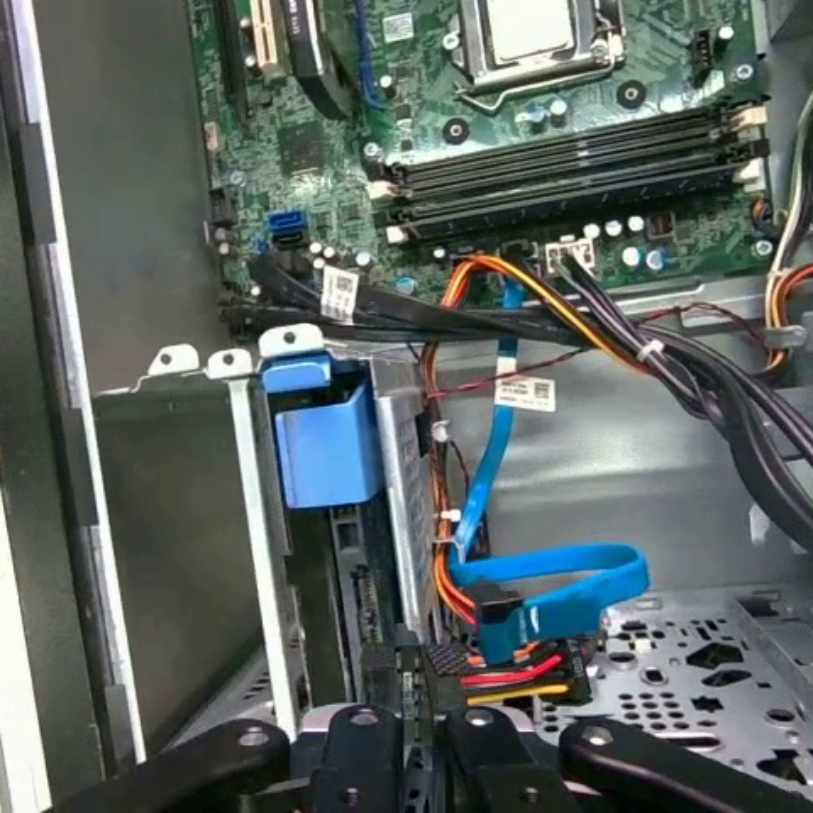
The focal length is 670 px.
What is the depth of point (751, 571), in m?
0.30
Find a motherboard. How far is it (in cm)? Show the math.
Pixel: (392, 139)
Opposite edges: (207, 149), (766, 149)
Apparent size = 766 - 207 = 559 px
Real size ≈ 24.2 cm
Depth = focal length * real size / apparent size = 670 * 24.2 / 559 = 29.0 cm
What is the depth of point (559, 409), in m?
0.32
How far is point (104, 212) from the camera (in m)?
0.23
